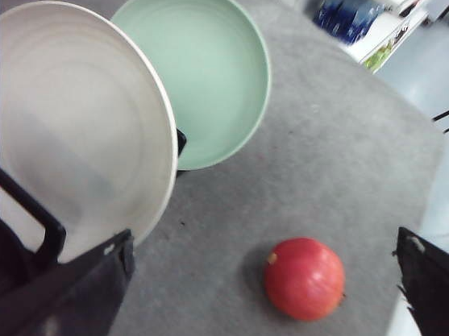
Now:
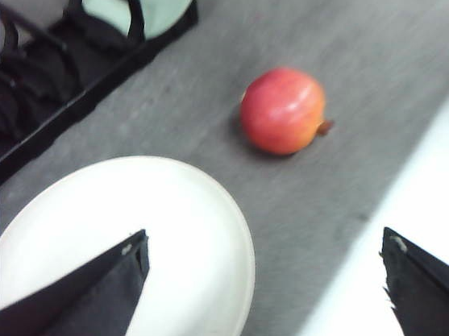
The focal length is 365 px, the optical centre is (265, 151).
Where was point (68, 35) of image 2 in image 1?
hidden
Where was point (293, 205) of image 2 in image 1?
out of view
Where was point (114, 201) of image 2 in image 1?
out of view
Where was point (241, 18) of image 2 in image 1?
[248, 156]
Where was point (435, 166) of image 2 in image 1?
[409, 334]
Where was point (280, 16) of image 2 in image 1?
[280, 161]
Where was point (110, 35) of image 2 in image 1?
hidden
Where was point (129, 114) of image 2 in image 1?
[144, 251]
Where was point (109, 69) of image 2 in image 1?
hidden
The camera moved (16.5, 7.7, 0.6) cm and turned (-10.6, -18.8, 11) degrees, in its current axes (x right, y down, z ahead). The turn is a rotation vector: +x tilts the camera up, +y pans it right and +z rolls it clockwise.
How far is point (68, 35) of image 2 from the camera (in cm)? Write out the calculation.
In image 1: hidden, so can't triangulate
Depth ≈ 43.8 cm
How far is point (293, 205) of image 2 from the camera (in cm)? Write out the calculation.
In image 1: out of view, so can't triangulate
Depth ≈ 34.7 cm
